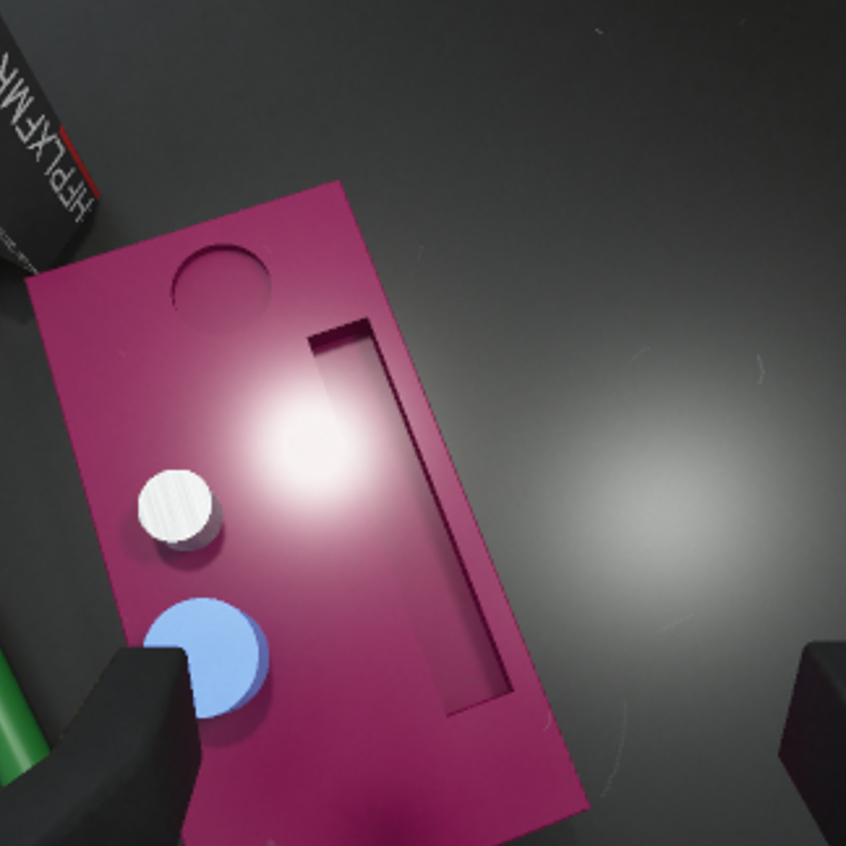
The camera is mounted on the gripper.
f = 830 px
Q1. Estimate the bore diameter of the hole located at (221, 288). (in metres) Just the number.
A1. 0.03

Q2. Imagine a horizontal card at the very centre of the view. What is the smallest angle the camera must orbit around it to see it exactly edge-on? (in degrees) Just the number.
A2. 72

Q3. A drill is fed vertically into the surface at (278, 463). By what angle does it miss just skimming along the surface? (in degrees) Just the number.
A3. 90

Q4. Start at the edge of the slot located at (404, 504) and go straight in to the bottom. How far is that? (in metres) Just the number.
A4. 0.01

